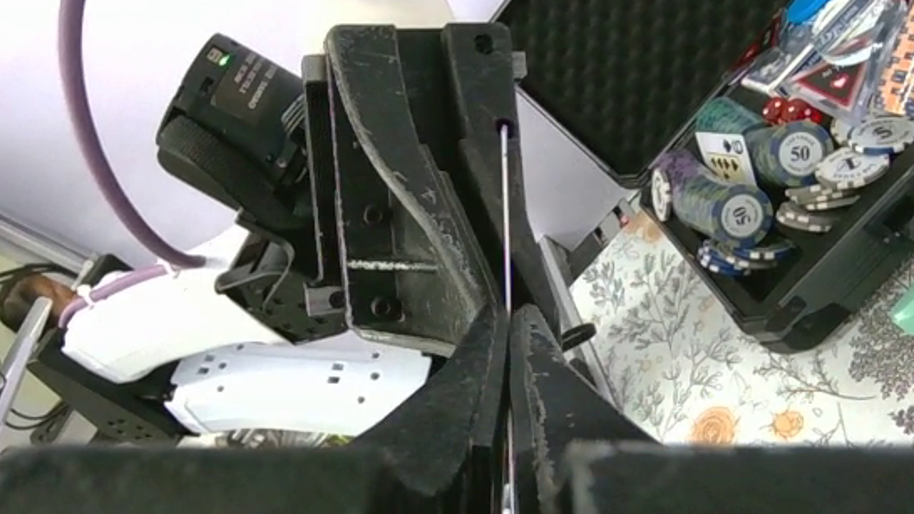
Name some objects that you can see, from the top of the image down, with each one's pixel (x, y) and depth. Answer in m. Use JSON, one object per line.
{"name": "poker chip", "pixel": [846, 169], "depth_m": 0.413}
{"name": "poker chip", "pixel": [790, 215], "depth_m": 0.430}
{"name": "poker chip", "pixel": [772, 248], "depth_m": 0.445}

